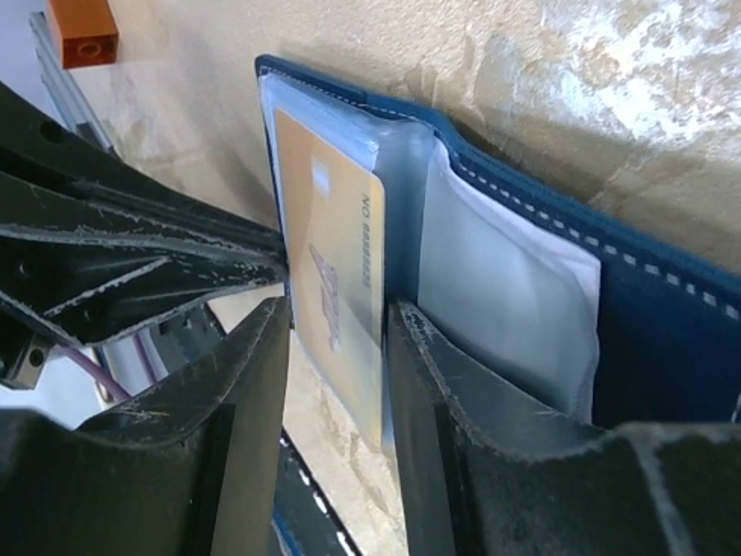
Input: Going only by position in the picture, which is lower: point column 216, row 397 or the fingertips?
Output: Point column 216, row 397 is lower in the picture.
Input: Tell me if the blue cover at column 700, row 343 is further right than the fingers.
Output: yes
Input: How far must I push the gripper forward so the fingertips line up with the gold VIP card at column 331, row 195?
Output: 0.018 m or so.
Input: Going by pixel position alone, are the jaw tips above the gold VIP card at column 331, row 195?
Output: No.
